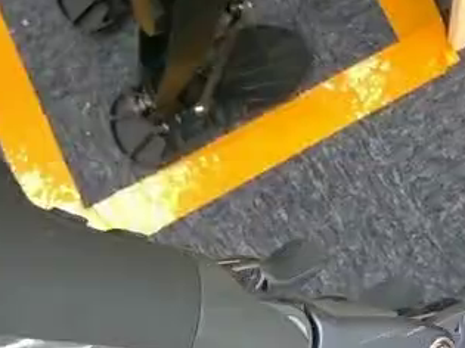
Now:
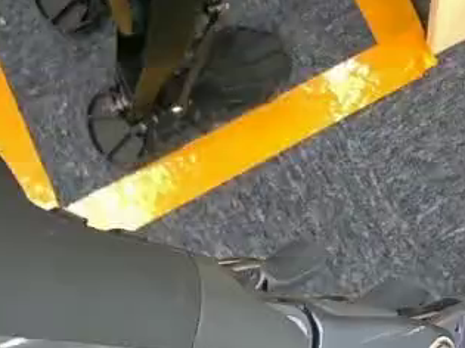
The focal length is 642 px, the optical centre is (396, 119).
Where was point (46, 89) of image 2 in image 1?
[69, 89]
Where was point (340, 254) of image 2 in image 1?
[362, 252]
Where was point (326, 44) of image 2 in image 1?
[347, 42]
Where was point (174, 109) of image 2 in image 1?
[197, 109]
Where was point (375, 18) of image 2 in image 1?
[396, 15]
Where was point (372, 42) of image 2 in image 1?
[393, 39]
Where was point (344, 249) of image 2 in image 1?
[367, 248]
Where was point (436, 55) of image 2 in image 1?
[458, 51]
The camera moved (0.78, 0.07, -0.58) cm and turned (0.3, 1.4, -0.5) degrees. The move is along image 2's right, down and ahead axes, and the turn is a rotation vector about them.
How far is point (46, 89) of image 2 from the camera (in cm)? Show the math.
In image 1: (69, 89)
Lens distortion: small
Corrected for the turn = (69, 89) rotated by (-0.3, -1.4, 0.5) degrees = (49, 89)
Parallax in x = 49 - 46 = 3 px, too small to triangulate
Estimated depth ~ 77.8 cm
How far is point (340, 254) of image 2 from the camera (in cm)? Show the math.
In image 1: (362, 252)
Lens distortion: small
Corrected for the turn = (362, 252) rotated by (-0.3, -1.4, 0.5) degrees = (345, 255)
Parallax in x = 345 - 340 = 5 px, too small to triangulate
Estimated depth ~ 72.2 cm
